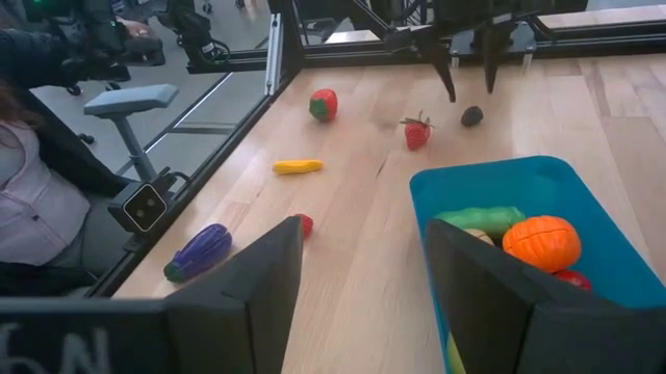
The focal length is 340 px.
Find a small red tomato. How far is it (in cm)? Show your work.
Location: (325, 98)
Edge pixels: (323, 89), (323, 121)
Apparent size = 121 - 89 = 32 px
Real size ≈ 4.6 cm
Distance = focal length * real size / apparent size = 340 * 4.6 / 32 = 48.9 cm
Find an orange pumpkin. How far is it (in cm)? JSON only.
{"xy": [542, 240], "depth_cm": 25.4}
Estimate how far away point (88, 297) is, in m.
0.356
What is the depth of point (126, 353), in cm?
3.7
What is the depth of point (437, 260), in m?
0.097
